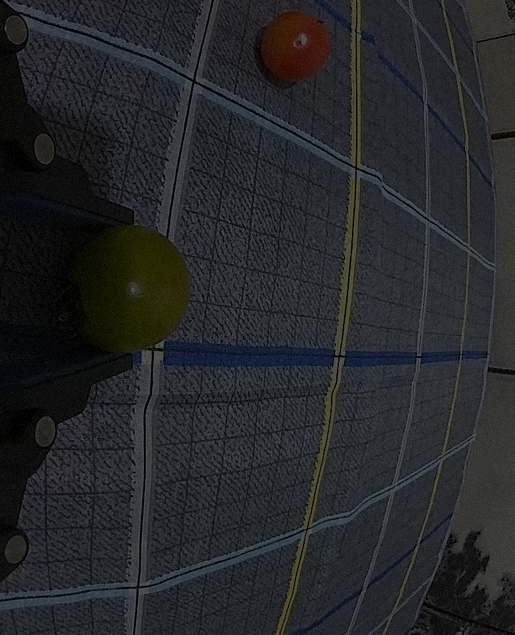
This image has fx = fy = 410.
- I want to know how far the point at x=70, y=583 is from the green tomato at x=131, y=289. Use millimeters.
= 119
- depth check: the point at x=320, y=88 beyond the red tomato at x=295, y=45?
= yes
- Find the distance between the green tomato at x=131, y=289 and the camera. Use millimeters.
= 95
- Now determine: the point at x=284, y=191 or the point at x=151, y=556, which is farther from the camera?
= point at x=284, y=191
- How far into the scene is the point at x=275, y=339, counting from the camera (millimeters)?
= 178
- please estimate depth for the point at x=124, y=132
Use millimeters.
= 122
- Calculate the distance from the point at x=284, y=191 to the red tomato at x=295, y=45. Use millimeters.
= 67
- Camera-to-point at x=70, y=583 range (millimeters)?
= 118
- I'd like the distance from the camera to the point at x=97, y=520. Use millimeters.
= 126
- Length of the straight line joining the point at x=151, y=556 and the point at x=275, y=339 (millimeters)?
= 108
